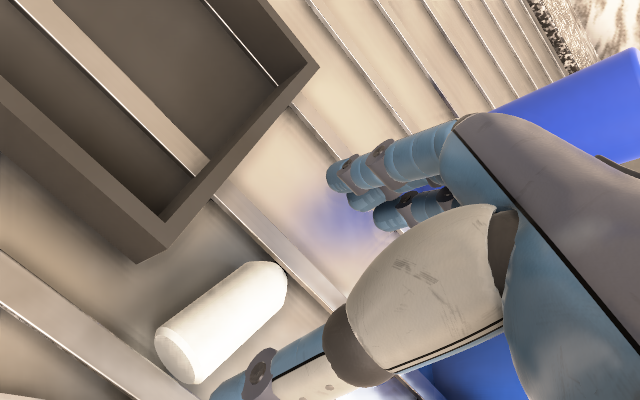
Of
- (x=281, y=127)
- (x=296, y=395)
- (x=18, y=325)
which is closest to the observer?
(x=296, y=395)

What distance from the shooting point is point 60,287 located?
142 mm

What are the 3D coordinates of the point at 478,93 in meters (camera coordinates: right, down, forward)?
(0.161, -0.108, 0.439)

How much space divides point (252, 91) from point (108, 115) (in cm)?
7.6

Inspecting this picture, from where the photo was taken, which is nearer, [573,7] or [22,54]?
[22,54]

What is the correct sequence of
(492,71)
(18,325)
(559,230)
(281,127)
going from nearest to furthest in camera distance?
1. (559,230)
2. (18,325)
3. (281,127)
4. (492,71)

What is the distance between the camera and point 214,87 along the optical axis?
0.207m

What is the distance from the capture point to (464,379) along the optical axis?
0.803 feet

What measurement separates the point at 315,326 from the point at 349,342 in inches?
4.85

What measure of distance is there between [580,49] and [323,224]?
0.778 m

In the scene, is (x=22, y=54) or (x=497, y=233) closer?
(x=497, y=233)

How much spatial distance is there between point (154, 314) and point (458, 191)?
12.0 cm

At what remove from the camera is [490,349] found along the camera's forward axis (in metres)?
0.239

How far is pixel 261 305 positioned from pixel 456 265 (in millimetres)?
104

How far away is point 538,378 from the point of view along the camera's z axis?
64 mm

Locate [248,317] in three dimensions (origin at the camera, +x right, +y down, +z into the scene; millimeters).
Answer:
(-26, 43, 160)

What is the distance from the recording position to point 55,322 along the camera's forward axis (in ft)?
0.438

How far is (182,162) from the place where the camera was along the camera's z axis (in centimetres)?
18.0

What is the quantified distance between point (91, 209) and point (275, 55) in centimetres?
12.2

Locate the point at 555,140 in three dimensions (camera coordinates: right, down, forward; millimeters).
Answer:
(50, -13, 92)

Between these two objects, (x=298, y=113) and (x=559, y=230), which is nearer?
(x=559, y=230)

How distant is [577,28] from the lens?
82.5 centimetres

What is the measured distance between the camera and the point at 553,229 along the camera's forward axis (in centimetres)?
6.7
